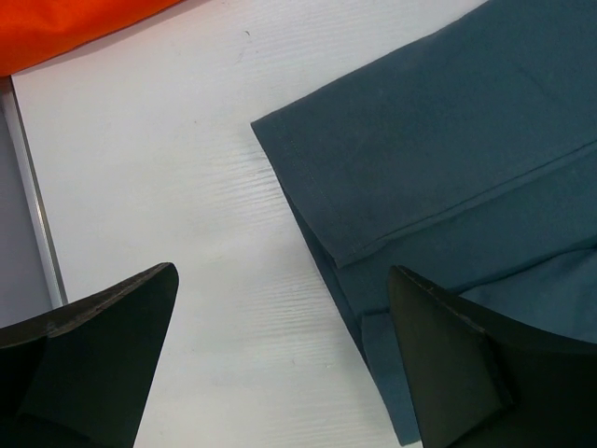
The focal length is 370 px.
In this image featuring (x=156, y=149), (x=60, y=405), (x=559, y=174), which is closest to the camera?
(x=60, y=405)

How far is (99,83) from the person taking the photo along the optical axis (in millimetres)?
279

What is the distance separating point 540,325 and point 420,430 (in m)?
0.177

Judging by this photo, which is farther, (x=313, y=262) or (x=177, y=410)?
(x=177, y=410)

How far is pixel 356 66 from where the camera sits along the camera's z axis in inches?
9.84

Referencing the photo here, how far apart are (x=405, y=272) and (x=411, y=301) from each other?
1.4 centimetres

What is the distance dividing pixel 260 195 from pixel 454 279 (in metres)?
0.149

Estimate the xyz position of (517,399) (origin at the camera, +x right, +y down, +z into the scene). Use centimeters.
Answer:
(3.9, 3.0, 6.3)

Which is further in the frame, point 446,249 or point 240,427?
point 240,427

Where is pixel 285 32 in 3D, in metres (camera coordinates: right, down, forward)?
(-0.006, -0.139, 0.255)

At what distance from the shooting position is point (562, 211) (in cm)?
23.8

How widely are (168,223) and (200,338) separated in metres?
0.094

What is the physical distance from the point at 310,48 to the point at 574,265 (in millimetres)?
230

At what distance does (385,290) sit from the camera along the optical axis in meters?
0.258

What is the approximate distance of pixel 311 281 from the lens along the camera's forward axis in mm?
271

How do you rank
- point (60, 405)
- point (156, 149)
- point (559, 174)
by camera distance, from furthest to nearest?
point (156, 149) > point (559, 174) > point (60, 405)

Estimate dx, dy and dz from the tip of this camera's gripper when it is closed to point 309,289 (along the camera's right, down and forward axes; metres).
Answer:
(0.016, 0.028, 0.122)

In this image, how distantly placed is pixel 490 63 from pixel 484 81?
1.2 centimetres

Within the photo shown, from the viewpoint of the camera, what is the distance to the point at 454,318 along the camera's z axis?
88 millimetres

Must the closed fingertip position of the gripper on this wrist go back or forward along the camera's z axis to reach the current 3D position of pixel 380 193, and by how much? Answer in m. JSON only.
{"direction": "forward", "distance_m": 0.098}

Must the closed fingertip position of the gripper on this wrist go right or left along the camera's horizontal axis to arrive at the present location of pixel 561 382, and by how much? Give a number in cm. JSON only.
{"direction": "right", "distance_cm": 4.5}

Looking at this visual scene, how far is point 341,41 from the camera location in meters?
0.250

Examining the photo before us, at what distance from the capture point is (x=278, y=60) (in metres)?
0.258

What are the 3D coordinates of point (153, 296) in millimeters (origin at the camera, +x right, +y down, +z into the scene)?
(-50, 23, 128)

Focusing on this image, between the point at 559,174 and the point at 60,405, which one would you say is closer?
the point at 60,405

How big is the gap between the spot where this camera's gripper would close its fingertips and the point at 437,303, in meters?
0.067

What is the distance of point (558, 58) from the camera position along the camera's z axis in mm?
226
